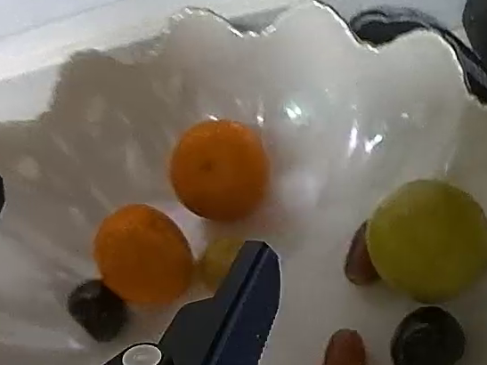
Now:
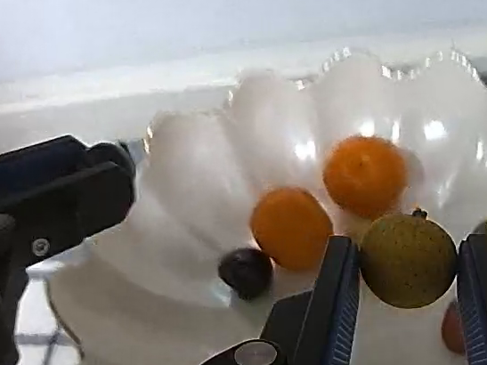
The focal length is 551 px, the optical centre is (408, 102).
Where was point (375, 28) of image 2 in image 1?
out of view
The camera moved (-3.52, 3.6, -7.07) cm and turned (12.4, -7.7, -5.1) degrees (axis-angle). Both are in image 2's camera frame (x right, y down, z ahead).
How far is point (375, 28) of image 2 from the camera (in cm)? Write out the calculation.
Match in image 1: out of view, so can't triangulate
Estimated depth ≈ 38.9 cm
